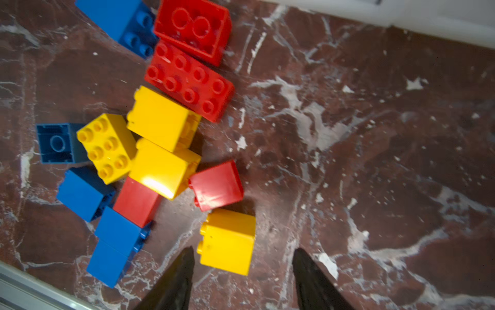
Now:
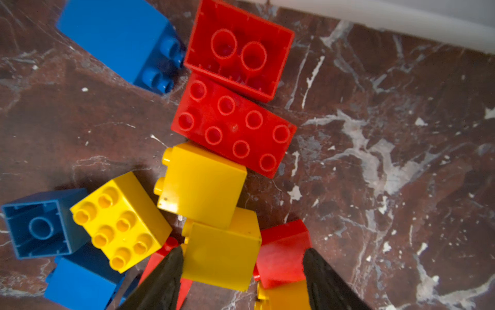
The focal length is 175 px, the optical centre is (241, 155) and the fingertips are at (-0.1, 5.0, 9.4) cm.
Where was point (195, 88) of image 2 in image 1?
[160, 49]
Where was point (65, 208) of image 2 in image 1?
[73, 131]
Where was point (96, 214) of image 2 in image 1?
[92, 138]
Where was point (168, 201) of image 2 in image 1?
[134, 124]
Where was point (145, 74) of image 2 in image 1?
[126, 36]
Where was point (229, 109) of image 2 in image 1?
[182, 65]
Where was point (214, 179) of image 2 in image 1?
[164, 111]
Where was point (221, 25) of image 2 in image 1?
[179, 5]
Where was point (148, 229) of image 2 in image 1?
[125, 153]
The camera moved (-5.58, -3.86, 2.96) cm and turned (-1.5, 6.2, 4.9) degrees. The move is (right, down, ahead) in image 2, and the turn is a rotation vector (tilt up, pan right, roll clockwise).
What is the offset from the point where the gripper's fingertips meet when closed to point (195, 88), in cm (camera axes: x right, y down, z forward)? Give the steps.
Match in image 1: (160, 49)
Lens distortion: small
Corrected for the turn = (160, 49) rotated by (1.5, -6.2, -4.9) degrees = (124, 44)
Parallax in x = 124 - 195 = -71 px
Pixels from centre = 124 - 241 = -117 px
Depth = (focal length * move right - pixels from centre * move ahead) / parallax = (175 * (-5.58) - (-117) * 2.96) / (-71) = (-976.5 - (-346.32)) / (-71) = -630.18 / (-71) = 8.9 cm
Right of the camera ~ -2.3 cm
Down from the camera ~ -3.2 cm
Offset = (right, down, depth) - fingertips = (-2.3, -3.2, 8.9) - (-0.1, 5.0, 9.4) = (-2.2, -8.2, -0.5) cm
Between the fingers? no
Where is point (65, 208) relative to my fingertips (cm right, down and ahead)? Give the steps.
Match in image 1: (73, 131)
Lens distortion: small, but non-square pixels can throw off triangulation
Depth by eye ~ 10.1 cm
Right of the camera ~ -10.2 cm
Down from the camera ~ 2.8 cm
Offset = (right, down, depth) - fingertips = (-10.2, 2.8, 10.1) - (-0.1, 5.0, 9.4) = (-10.1, -2.2, 0.7) cm
Between the fingers? no
